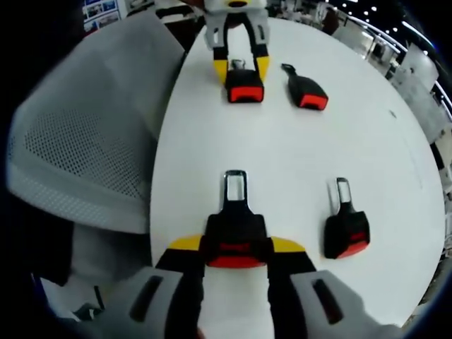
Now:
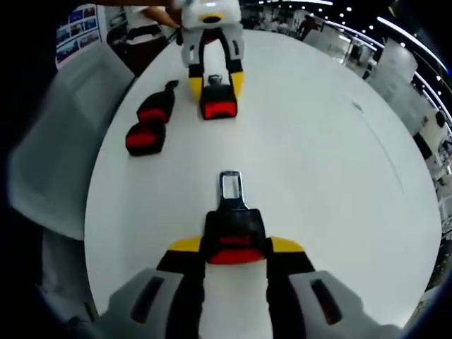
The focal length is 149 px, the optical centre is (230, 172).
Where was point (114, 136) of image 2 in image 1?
[183, 108]
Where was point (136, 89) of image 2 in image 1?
[193, 62]
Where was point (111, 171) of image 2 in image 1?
[194, 148]
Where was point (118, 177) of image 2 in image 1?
[208, 156]
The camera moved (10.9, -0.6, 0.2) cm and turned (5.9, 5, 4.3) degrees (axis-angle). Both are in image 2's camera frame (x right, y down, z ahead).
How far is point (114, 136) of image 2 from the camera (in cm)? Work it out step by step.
Match in image 1: (183, 108)
Lens distortion: too large to triangulate
Depth ≈ 19.3 cm
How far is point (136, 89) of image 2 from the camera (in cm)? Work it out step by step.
Match in image 1: (193, 62)
Lens distortion: too large to triangulate
Depth ≈ 27.6 cm
